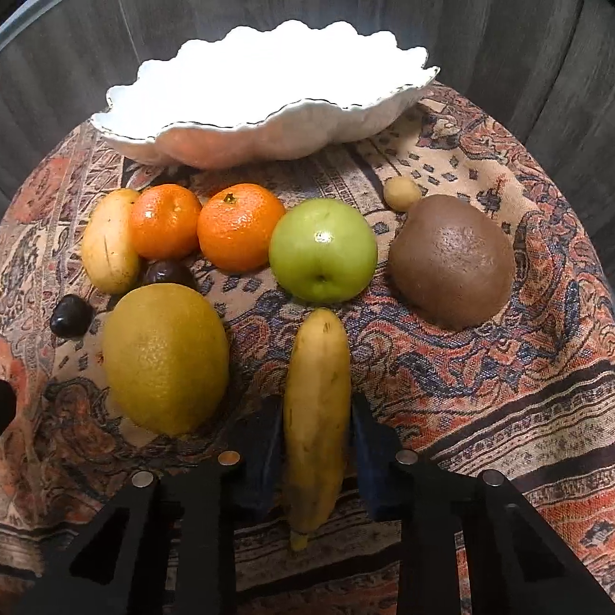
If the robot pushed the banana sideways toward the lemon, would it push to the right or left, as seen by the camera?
left
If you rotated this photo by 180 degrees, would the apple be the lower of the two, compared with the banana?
yes
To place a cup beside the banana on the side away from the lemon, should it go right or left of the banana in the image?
right
